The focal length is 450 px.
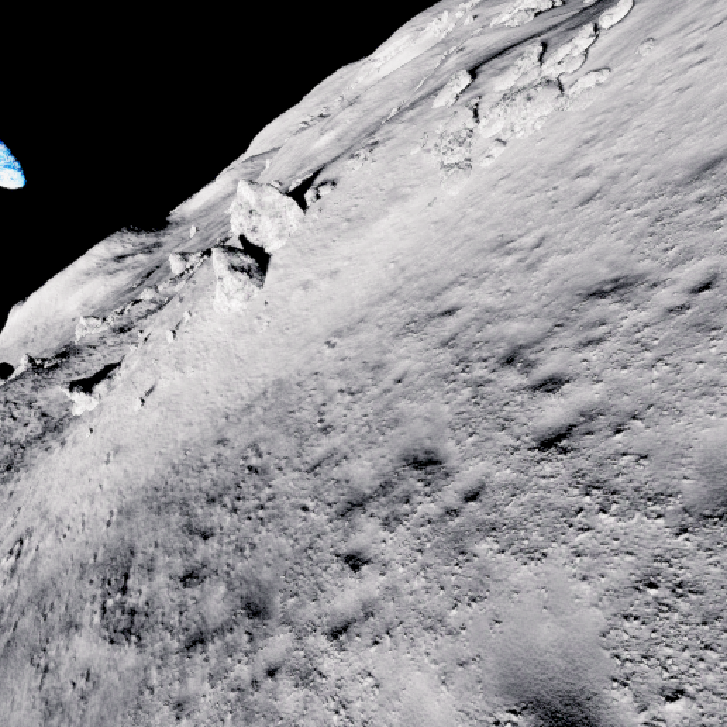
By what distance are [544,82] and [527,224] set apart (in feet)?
22.3

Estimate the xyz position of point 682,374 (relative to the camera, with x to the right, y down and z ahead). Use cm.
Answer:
(381, 12, 536)

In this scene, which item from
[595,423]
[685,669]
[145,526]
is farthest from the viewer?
[145,526]

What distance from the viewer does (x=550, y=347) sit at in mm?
7411

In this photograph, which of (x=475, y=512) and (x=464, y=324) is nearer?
(x=475, y=512)

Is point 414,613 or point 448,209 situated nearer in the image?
point 414,613

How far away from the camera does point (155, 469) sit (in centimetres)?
1698

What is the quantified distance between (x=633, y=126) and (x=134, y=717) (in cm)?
1558

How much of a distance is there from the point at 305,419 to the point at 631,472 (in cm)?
872

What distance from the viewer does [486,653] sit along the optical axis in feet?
16.1

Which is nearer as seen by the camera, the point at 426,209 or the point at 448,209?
the point at 448,209

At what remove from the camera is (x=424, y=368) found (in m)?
9.90

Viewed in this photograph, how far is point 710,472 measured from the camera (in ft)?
14.5

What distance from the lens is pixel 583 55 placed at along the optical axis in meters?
13.3

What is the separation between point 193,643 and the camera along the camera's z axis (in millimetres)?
9086

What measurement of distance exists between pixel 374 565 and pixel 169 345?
65.0 ft

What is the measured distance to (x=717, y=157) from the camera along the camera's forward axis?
7162 millimetres

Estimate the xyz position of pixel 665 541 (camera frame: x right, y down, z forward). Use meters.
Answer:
(2.87, 1.69, 4.32)

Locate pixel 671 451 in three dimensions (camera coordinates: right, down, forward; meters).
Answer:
(3.31, 0.94, 4.85)

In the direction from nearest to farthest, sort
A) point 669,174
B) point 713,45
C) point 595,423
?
point 595,423 → point 669,174 → point 713,45

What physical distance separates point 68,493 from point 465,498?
20.6 metres

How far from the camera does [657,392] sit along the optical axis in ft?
17.9

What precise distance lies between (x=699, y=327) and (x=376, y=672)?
592cm
